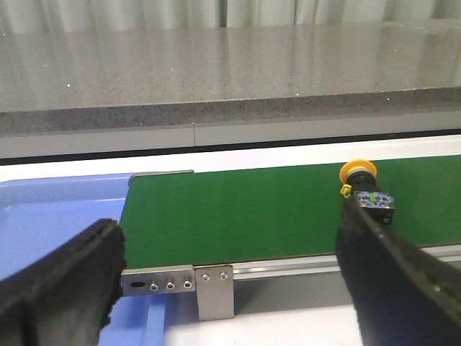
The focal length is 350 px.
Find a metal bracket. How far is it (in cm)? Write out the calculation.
Pixel: (213, 279)
Opposite edges: (196, 293), (232, 292)
Size in pixels = √((232 - 196)² + (293 - 292)²) = 36 px
Real size ≈ 3.3 cm
Distance from the camera = focal length · real size / size in pixels = 350 · 3.3 / 36 = 32.1 cm
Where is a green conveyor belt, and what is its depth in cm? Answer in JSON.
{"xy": [227, 216], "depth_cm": 36.8}
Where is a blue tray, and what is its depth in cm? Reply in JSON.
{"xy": [44, 212], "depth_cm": 48.5}
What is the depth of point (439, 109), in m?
0.627
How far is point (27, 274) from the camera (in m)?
0.077
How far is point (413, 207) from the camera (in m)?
0.369
